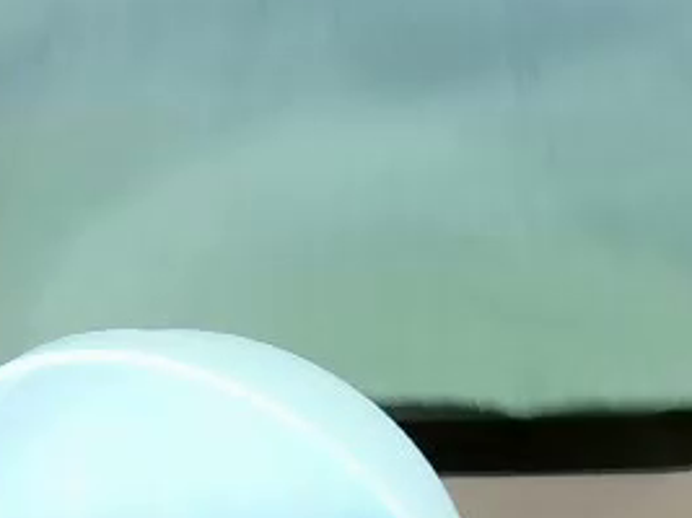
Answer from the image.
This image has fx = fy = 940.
Compute the depth of point (130, 76) in camera coordinates.
A) 87 mm B) 915 mm C) 191 mm D) 417 mm
Answer: D)
Compute the depth of point (161, 493) in camera coordinates.
A) 171 mm B) 278 mm
Answer: A)
Compute the depth of point (680, 270) in camera coordinates.
A) 479 mm B) 332 mm C) 230 mm
Answer: B)
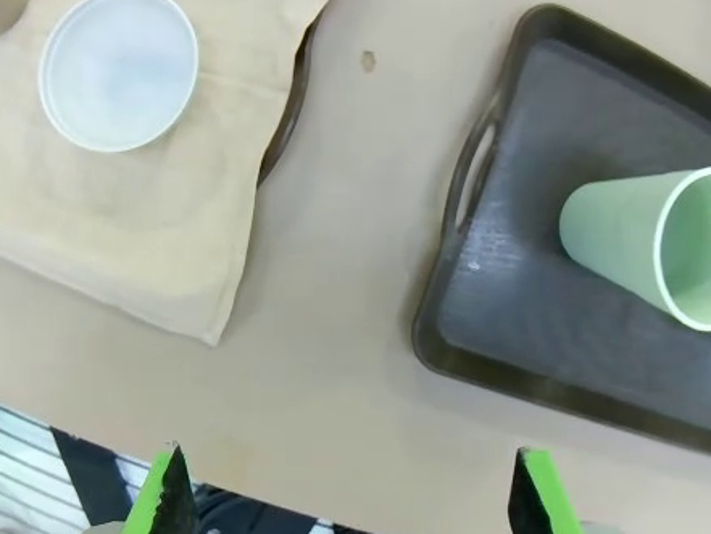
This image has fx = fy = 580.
Compute the depth of point (339, 402) in camera coordinates.
A) 450 mm B) 223 mm C) 907 mm D) 111 mm
Answer: A)
Compute the depth of point (455, 528) in camera coordinates.
A) 276 mm B) 473 mm
Answer: B)
Compute the depth of point (112, 344) in camera coordinates.
A) 435 mm B) 236 mm
Answer: A)
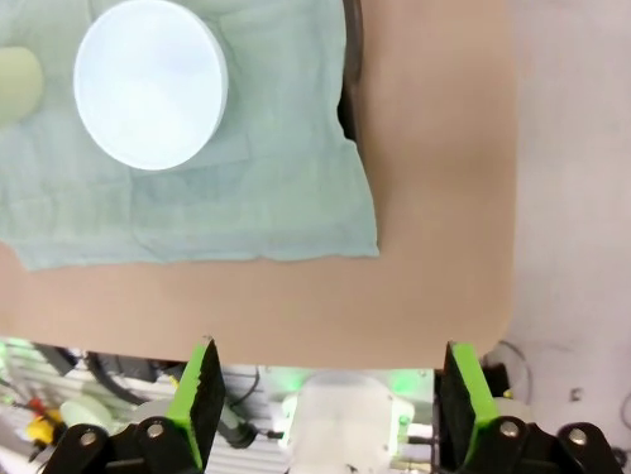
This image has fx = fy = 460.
Compute the depth of point (276, 440) in camera coordinates.
A) 221 mm B) 1129 mm C) 656 mm D) 381 mm
Answer: C)
Compute the depth of point (119, 373) in camera coordinates.
A) 395 mm B) 1304 mm C) 2368 mm D) 718 mm
Answer: D)
Compute the depth of point (125, 190) in camera coordinates.
A) 367 mm B) 762 mm C) 177 mm D) 85 mm
Answer: A)
